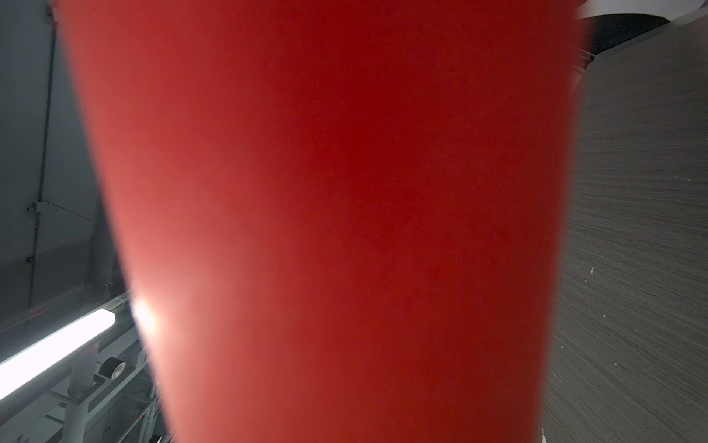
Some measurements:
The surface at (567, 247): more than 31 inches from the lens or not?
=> No
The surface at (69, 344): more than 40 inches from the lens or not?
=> No
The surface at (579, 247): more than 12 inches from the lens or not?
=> Yes
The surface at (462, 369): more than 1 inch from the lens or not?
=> Yes
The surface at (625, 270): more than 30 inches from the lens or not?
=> No
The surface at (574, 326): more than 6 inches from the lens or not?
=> Yes
